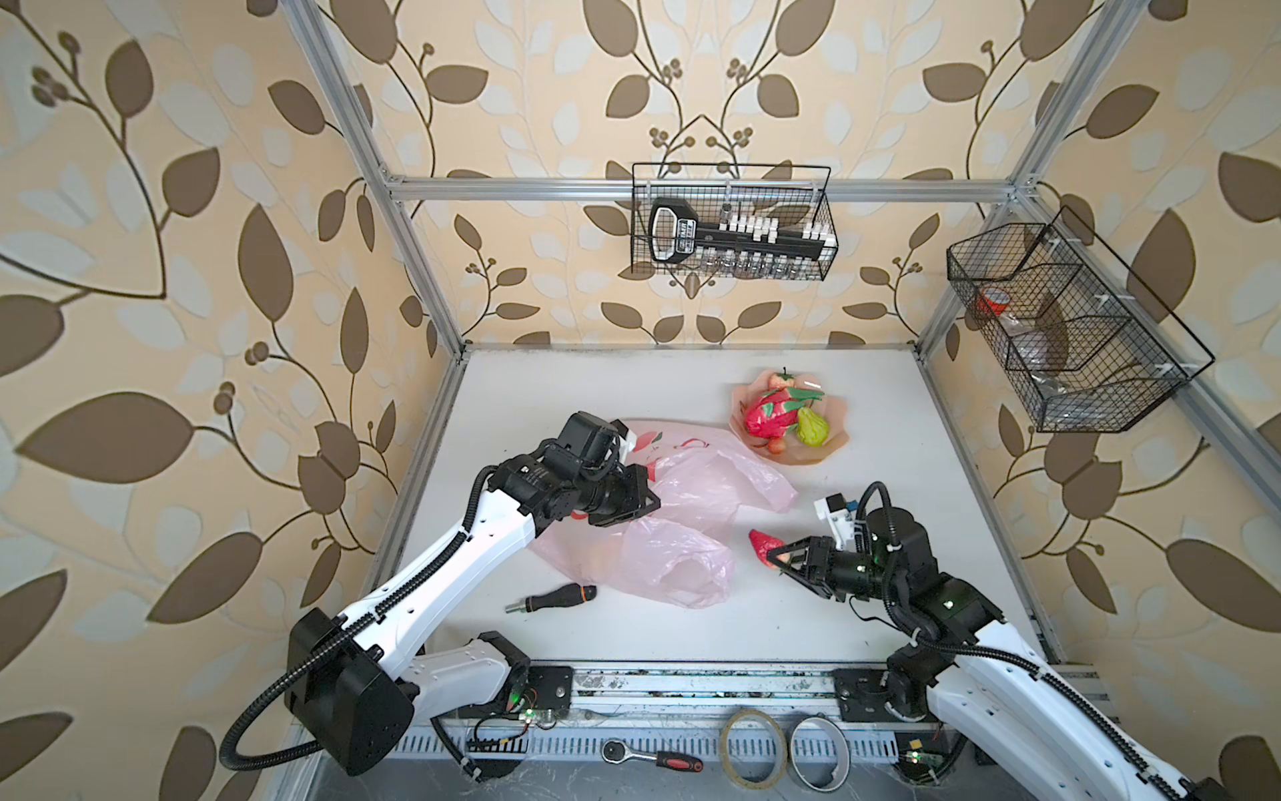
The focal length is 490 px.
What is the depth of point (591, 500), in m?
0.63
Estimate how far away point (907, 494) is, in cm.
96.8
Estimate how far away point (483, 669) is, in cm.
60.0
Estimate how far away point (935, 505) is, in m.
0.96
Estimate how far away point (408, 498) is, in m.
1.02
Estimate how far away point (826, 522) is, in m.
0.73
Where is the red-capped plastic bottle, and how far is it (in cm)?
(1027, 344), 72.0 cm
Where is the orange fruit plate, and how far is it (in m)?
(742, 393), 1.082 m
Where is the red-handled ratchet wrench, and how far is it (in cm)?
(617, 751), 69.7 cm
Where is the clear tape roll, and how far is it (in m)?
(779, 765), 0.680 m
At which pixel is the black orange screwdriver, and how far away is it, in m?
(570, 595), 0.830 m
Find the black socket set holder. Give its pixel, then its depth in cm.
(676, 236), 85.8 cm
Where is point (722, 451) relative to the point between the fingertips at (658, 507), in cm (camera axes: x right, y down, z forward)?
10.9, -7.6, 9.0
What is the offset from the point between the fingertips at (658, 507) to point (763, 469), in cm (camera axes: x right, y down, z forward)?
18.0, -4.5, 8.9
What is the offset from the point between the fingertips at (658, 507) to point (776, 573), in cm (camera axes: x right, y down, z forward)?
18.2, 10.3, 0.6
